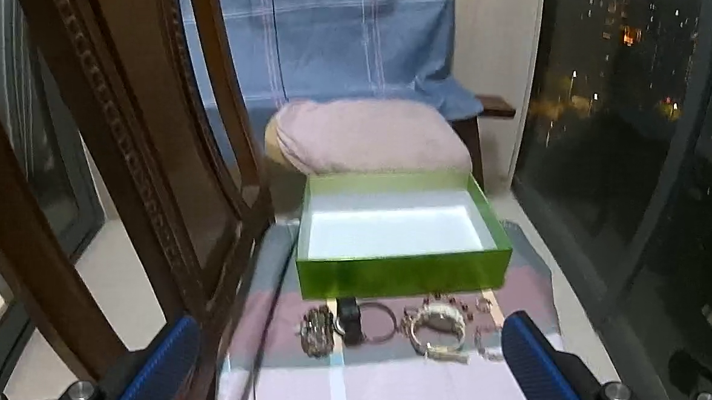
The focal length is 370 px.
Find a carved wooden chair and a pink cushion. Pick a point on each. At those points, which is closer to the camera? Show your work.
Carved wooden chair: pixel (63, 77), depth ~ 18.5 cm
Pink cushion: pixel (366, 137), depth ~ 71.8 cm
Depths: 18.5 < 71.8
Closer to the camera: carved wooden chair
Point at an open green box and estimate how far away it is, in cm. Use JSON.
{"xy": [400, 270], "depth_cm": 45.1}
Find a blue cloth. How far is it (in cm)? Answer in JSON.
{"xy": [329, 5], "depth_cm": 106.9}
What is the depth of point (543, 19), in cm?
111.2
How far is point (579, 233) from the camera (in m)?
1.053
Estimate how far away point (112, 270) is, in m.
1.098
